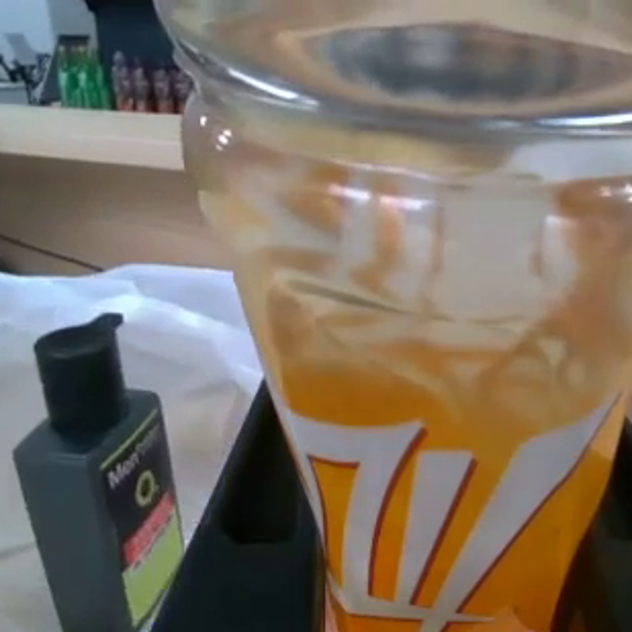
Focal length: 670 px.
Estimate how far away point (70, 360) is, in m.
0.25
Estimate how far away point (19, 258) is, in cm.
67.2
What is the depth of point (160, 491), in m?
0.30
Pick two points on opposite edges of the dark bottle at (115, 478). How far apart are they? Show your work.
True span ≈ 6.2 cm
Endpoints: (23, 496), (170, 469)
Span in the image = √((170 − 23)² + (496 − 469)²) = 149 px
